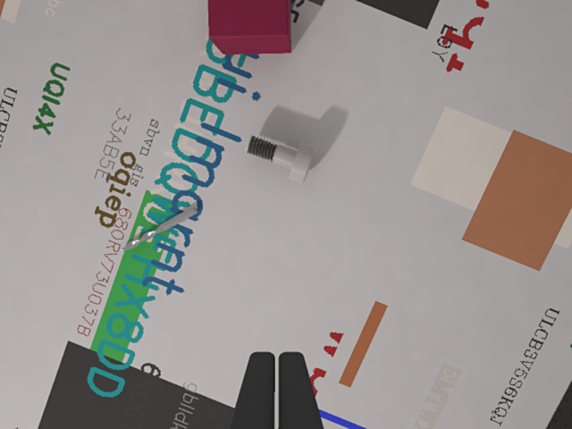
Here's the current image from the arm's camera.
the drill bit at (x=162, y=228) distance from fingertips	19.5cm
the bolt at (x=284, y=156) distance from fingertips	17.0cm
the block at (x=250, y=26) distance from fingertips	18.4cm
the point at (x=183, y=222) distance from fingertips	19.5cm
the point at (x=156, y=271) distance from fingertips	20.4cm
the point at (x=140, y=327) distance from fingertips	21.8cm
